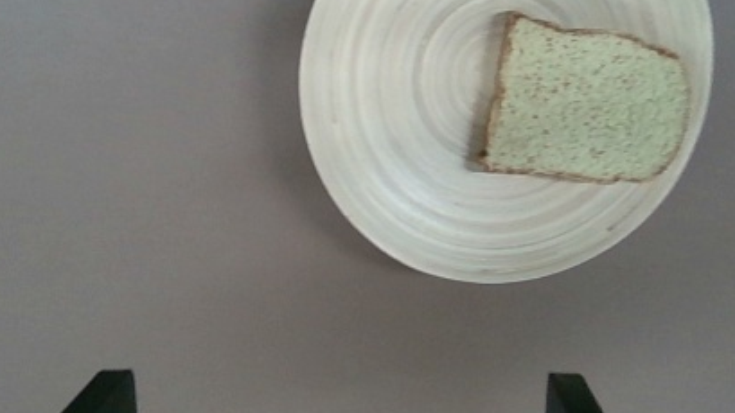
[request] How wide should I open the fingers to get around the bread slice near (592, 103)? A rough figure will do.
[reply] 6 inches
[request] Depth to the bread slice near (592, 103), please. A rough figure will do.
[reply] 20 inches
